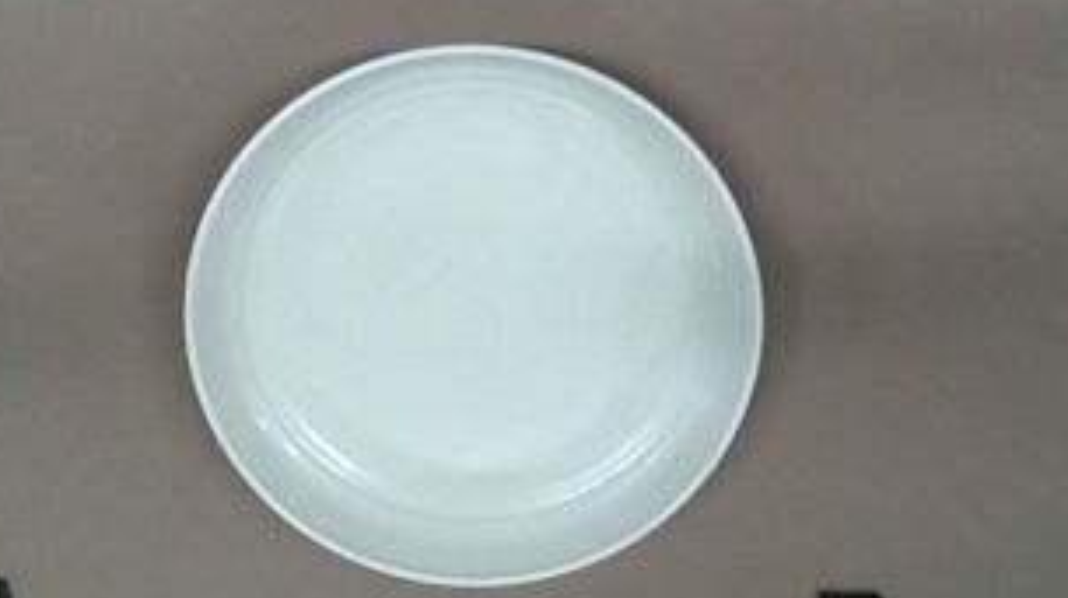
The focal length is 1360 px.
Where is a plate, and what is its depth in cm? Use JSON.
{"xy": [474, 312], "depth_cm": 48.6}
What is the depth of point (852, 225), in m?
0.480
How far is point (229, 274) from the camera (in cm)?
47.4
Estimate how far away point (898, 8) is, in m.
0.462
